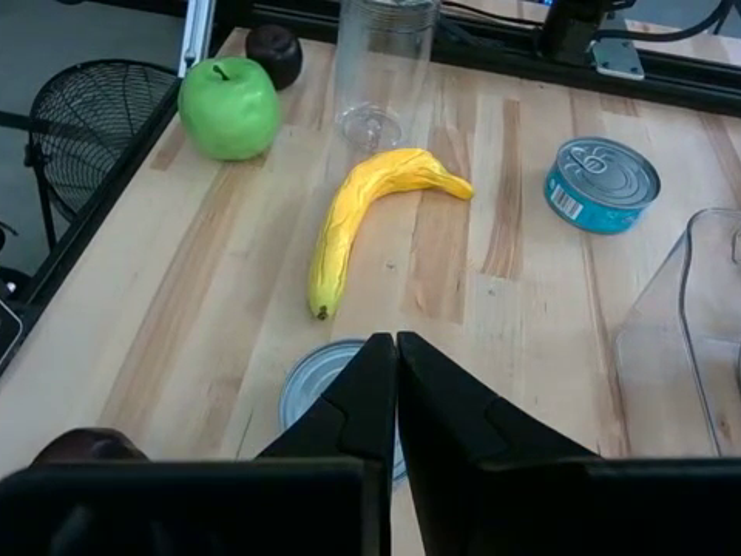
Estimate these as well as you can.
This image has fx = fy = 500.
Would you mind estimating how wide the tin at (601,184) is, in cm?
8 centimetres
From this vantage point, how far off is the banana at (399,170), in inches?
16 inches
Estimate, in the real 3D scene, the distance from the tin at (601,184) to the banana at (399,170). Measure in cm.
16 centimetres
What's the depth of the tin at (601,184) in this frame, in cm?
40 centimetres
